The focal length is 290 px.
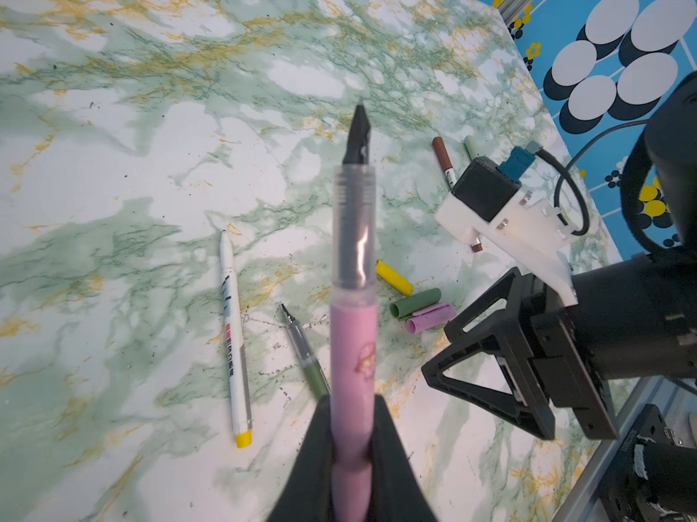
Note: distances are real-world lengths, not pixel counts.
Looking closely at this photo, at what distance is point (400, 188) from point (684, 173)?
22.6 cm

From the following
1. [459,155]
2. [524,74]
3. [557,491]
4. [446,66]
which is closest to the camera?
[557,491]

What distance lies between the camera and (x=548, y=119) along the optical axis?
56.4 cm

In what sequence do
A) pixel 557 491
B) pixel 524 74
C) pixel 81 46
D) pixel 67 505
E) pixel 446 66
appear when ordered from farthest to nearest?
pixel 524 74 → pixel 446 66 → pixel 557 491 → pixel 81 46 → pixel 67 505

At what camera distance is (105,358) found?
6.56 inches

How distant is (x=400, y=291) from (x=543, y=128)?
49.3 cm

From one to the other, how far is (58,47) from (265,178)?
156 millimetres

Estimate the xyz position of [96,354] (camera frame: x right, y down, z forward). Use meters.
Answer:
(-0.139, 0.048, 0.165)

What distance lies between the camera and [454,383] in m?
0.205

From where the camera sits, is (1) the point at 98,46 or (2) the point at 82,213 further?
(1) the point at 98,46

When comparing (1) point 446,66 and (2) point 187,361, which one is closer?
(2) point 187,361

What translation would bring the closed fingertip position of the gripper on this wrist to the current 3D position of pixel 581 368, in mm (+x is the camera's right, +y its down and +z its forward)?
(112, 3, 46)

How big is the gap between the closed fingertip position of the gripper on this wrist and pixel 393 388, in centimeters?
16.3

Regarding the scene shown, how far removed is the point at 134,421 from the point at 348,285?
17.1 cm

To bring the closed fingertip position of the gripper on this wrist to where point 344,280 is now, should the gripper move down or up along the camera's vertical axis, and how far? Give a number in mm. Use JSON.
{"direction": "up", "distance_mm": 41}

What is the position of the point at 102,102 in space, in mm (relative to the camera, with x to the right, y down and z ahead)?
(-171, -103, 197)

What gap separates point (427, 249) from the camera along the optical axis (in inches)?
12.09

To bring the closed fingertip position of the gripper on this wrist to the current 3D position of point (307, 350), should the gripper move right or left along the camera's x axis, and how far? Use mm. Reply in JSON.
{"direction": "left", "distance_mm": 28}

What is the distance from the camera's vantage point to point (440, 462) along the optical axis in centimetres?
24.8

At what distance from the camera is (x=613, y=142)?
0.558 meters

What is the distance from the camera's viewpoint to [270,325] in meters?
0.213

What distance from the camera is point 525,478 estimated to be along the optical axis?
0.940 ft

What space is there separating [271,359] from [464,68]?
499mm

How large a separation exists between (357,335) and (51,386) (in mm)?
181

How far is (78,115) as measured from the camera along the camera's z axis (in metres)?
0.188

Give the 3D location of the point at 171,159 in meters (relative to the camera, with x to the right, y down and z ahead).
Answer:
(-0.129, -0.070, 0.209)
